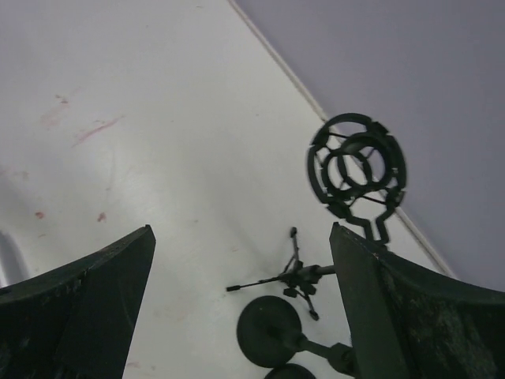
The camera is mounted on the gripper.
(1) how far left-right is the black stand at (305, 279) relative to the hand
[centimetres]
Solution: That's 7.2 centimetres to the right.
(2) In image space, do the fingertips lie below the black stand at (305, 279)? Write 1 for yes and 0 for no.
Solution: 0.
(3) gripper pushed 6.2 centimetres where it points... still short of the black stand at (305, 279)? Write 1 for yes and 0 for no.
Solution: 1
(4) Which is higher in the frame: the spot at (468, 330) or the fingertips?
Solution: The fingertips are higher in the frame.
